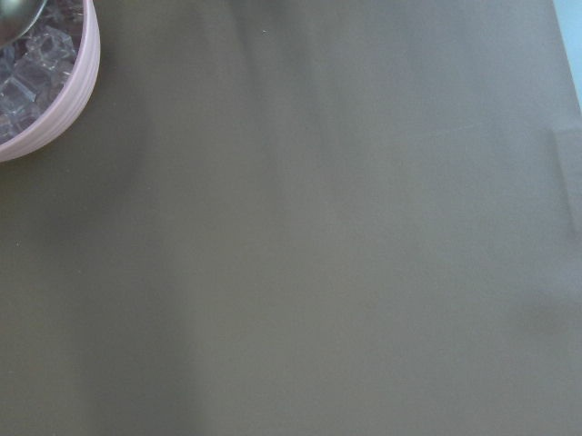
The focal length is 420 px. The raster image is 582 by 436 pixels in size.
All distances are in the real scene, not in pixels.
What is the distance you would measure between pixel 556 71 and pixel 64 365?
515 mm

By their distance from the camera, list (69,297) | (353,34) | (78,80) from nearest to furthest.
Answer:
(78,80), (69,297), (353,34)

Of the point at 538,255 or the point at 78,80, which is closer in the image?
the point at 78,80

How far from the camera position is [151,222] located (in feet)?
1.200

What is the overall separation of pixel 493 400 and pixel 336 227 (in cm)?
20.7

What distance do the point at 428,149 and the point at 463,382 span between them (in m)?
0.210

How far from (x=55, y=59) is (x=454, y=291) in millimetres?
372

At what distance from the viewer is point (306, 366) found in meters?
0.365

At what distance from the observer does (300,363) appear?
36.5 centimetres

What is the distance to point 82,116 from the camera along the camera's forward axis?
36.8 centimetres

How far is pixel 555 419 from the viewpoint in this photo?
0.374 meters

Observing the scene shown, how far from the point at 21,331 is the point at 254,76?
0.298 meters

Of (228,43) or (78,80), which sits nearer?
(78,80)

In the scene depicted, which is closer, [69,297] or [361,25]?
[69,297]

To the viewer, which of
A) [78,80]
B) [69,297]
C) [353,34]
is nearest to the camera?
[78,80]

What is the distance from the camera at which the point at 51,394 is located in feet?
1.158

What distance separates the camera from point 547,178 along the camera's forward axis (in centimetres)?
38.6

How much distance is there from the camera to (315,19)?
1.257ft

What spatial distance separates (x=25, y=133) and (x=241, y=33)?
201 millimetres

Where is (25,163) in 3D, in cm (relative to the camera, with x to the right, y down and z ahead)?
(-23.0, -4.6, 36.3)

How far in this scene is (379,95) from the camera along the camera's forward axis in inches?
15.04

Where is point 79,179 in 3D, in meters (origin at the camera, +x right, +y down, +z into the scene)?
(-0.184, -0.032, 0.365)

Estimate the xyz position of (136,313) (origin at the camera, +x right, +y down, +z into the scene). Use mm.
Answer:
(-133, 84, 361)
